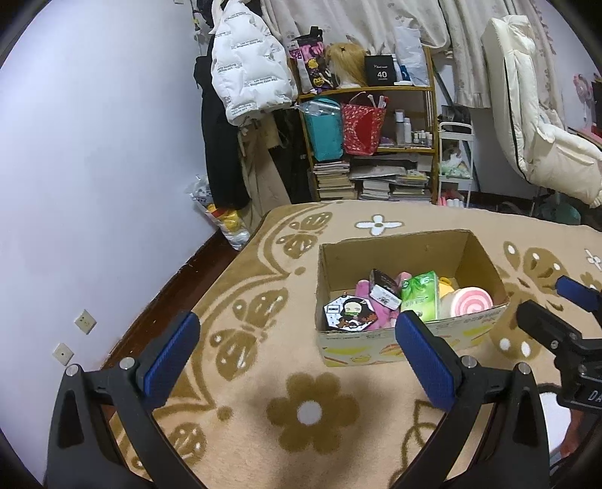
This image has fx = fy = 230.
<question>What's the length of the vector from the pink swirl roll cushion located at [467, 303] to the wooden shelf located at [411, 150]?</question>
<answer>Approximately 102.8 cm.</answer>
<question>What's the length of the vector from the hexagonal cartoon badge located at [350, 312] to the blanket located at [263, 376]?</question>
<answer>Approximately 15.8 cm.</answer>
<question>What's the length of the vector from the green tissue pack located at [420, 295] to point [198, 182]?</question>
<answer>Approximately 120.5 cm.</answer>
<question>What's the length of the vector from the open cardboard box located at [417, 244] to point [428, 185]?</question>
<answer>Approximately 103.2 cm.</answer>
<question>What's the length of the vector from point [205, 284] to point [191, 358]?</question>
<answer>Approximately 97.9 cm.</answer>
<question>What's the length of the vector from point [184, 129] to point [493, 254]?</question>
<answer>Approximately 141.9 cm.</answer>
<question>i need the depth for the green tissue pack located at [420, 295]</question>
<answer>Approximately 26.8 cm.</answer>
